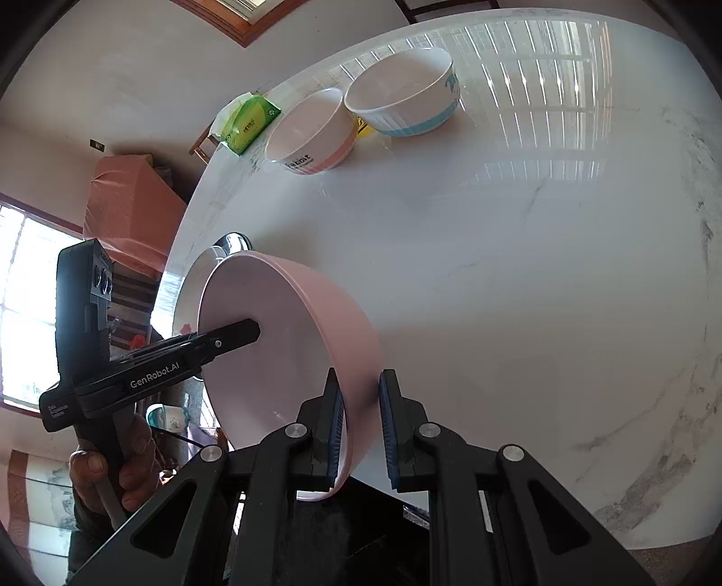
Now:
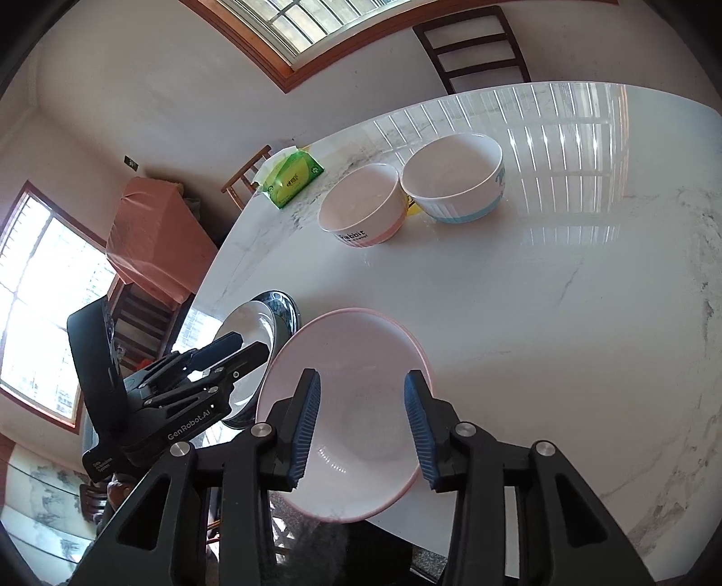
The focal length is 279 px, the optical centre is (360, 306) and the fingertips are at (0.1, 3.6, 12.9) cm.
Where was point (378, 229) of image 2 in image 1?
[325, 151]
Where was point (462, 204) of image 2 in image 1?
[410, 112]
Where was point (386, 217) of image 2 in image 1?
[332, 138]
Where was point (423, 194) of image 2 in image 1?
[366, 107]
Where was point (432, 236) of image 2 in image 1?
[387, 155]
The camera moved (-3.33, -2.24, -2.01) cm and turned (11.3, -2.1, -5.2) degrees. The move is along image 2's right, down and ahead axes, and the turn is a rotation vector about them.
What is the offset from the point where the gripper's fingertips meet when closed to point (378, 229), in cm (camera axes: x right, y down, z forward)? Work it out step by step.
In image 1: (325, 151)
Lens distortion: too large to triangulate
Depth by eye ≈ 29.3 cm
Right of the camera ≈ 2.0 cm
Down from the camera ≈ -8.4 cm
Offset = (right, down, depth) - fingertips = (2.0, -8.4, 29.3) - (0.1, 3.6, 12.9) = (1.9, -12.0, 16.4) cm
Between the fingers? no
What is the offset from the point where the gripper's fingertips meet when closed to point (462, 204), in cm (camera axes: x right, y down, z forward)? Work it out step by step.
In image 1: (410, 112)
Lens distortion: large, but it has little effect on this depth
With the camera's turn undone = (410, 112) rotated by (-11.3, 2.1, 5.2) degrees = (428, 188)
Shift in x = 428 - 462 = -34 px
Pixels from centre = 428 - 360 = 68 px
Depth = (focal length · move right - pixels from centre · move ahead) / shift = (279 · (-3.33) - 68 · (-2.01)) / (-34) = (-929.07 - (-136.68)) / (-34) = -792.39 / (-34) = 23.3 cm
Right of the camera ≈ 9.5 cm
Down from the camera ≈ -9.4 cm
Offset = (right, down, depth) - fingertips = (9.5, -9.4, 23.3) - (0.1, 3.6, 12.9) = (9.4, -13.0, 10.4) cm
Between the fingers? no
